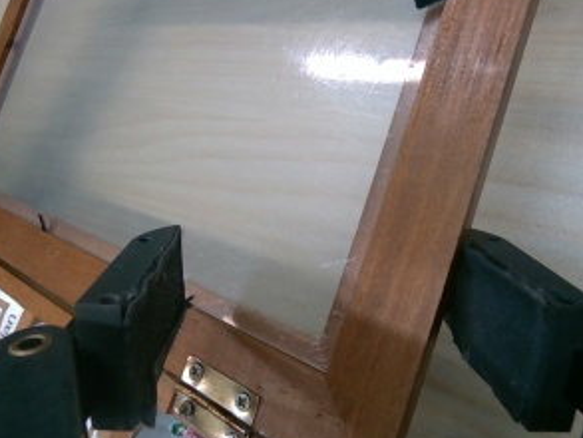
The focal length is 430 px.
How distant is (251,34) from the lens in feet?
0.714

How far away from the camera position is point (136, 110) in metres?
0.241

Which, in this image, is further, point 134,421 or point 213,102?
point 213,102

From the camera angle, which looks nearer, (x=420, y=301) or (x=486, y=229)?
(x=420, y=301)

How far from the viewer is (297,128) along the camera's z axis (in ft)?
0.607

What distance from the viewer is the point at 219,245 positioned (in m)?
0.184

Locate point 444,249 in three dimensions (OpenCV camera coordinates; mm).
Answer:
(27, 6, 78)

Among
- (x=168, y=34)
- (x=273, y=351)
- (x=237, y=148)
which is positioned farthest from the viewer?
(x=168, y=34)

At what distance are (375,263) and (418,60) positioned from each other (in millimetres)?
114

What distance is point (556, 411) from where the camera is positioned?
6.8cm

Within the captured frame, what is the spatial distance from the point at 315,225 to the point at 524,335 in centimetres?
10.2

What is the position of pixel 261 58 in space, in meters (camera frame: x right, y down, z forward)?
(-0.015, -0.077, 0.209)

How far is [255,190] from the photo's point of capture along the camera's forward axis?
0.605ft

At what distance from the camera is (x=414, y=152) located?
0.085 meters

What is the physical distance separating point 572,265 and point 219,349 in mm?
101

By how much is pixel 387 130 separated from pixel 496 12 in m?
0.079

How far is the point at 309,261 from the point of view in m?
0.162
